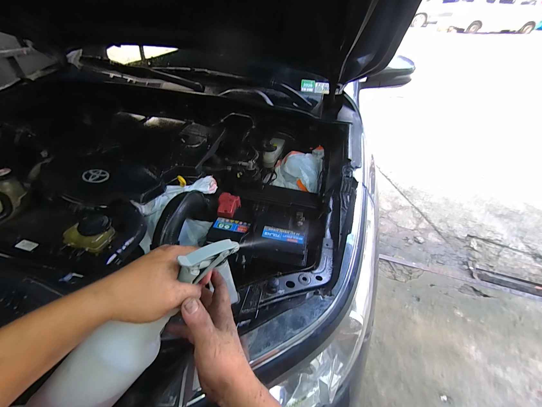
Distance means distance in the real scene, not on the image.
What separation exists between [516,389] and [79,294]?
84.38 inches

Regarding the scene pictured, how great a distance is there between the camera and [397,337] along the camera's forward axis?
1486mm

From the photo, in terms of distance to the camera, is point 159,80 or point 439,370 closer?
point 159,80

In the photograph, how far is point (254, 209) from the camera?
687mm

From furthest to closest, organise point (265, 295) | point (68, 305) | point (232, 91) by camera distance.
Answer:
point (232, 91)
point (265, 295)
point (68, 305)

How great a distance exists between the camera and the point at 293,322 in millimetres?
402

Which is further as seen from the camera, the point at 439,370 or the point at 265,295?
the point at 439,370

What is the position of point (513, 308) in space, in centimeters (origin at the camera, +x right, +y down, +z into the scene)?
(175.1, 76.1, 166.9)

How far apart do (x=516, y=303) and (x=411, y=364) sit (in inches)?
41.88

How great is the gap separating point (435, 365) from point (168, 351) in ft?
5.54

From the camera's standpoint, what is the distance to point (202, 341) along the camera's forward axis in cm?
25.3

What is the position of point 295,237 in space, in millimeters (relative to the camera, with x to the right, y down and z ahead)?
(66, 92, 618)

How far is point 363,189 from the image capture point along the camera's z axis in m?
0.64

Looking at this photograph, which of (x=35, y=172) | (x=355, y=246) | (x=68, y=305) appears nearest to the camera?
(x=68, y=305)

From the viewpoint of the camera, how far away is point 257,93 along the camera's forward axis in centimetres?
103.2

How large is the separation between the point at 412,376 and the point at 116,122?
1939mm

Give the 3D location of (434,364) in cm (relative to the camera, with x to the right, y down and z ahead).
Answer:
(97.9, 96.0, 138.0)

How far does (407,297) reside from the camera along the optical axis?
169.8cm

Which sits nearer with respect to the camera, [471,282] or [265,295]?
[265,295]

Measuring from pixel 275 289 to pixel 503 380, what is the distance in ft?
5.94

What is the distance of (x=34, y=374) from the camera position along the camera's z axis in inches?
8.44

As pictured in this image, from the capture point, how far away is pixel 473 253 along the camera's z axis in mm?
2173

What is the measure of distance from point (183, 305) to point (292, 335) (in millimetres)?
221
